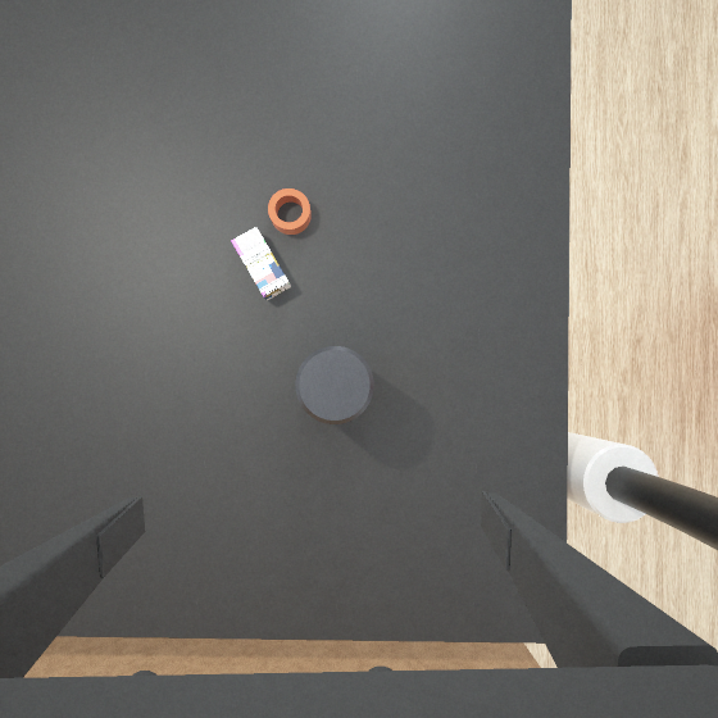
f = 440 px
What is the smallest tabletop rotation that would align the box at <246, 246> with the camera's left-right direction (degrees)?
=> ~60°
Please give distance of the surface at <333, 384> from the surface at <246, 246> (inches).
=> ~8.0 inches
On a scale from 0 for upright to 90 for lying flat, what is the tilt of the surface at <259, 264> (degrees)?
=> ~90°
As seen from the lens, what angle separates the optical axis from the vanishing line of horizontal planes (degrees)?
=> ~86°
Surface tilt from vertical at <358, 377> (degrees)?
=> ~90°
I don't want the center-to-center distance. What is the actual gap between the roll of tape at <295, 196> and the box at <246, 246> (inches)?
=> ~0.7 inches
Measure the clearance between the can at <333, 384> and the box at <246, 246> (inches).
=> ~3.5 inches
